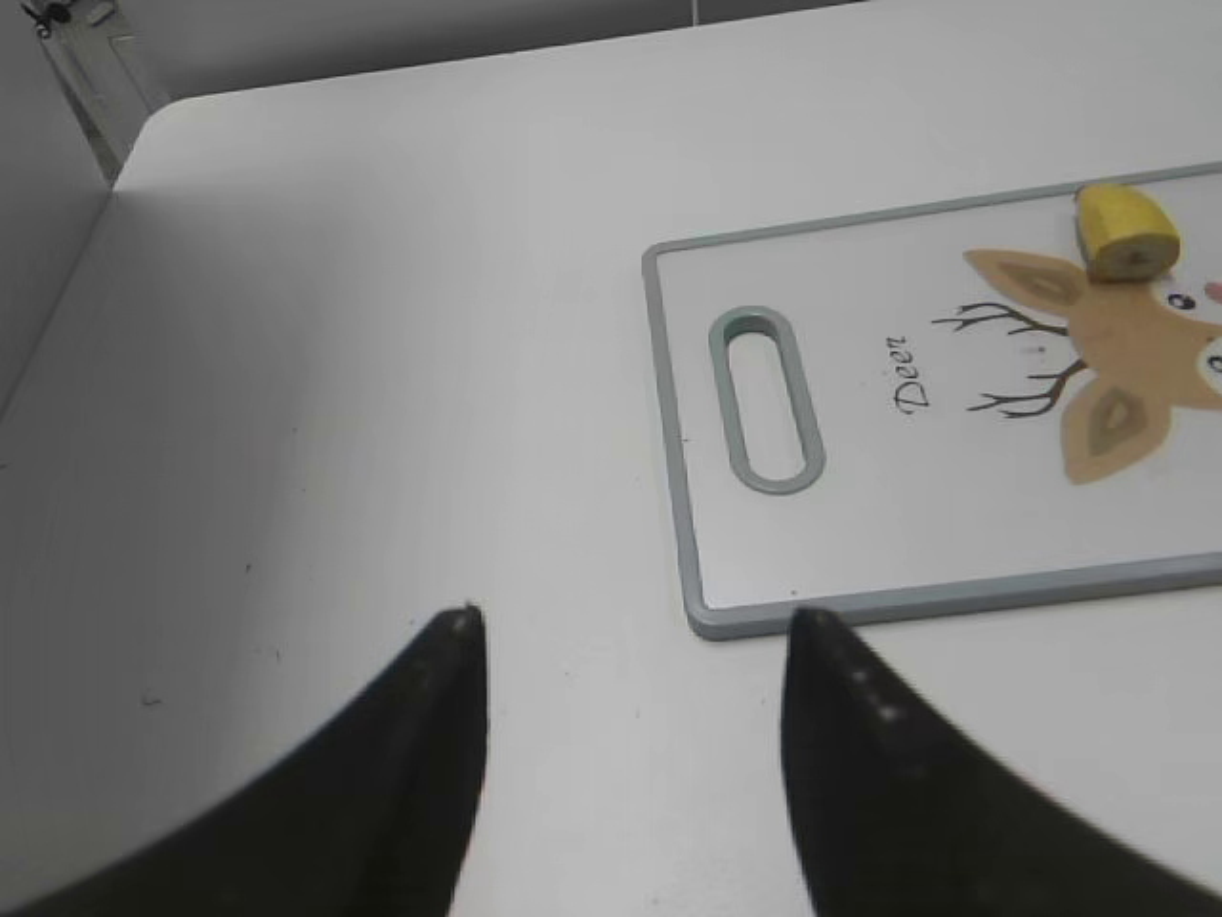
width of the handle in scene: 0.040 m
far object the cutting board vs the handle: the handle
